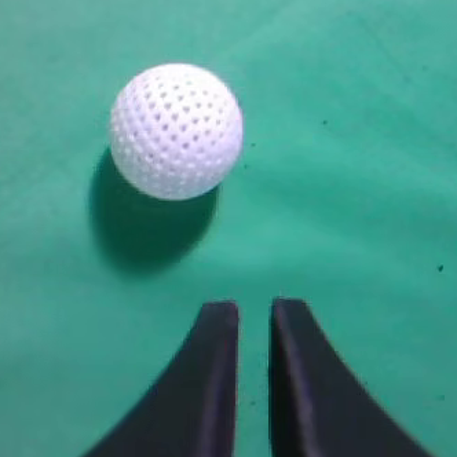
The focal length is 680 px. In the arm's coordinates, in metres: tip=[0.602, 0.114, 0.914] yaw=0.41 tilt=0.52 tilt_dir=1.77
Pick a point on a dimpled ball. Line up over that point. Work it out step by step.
Dimpled ball: pixel (178, 120)
Going straight down, the gripper lands at: (219, 316)
Error right in the image ≈ -0.014 m
Error up in the image ≈ 0.053 m
Image right, in the arm's axes = (cos(yaw), sin(yaw)) = (cos(0.41), sin(0.41)) = (0.917, 0.399)
Image up, in the arm's axes = (-sin(yaw), cos(yaw)) = (-0.399, 0.917)
Move = error right × image right + error up × image up = -0.014 × (0.917, 0.399) + 0.053 × (-0.399, 0.917) = (-0.034, 0.043) m
Goal = tip + move = (0.602, 0.114) + (-0.034, 0.043) = (0.568, 0.157) m
Length of the move = √((-0.034)² + 0.043²) = 0.055 m
Already lined up (within 0.02 m)? 0.055 ≥ 0.02, so no
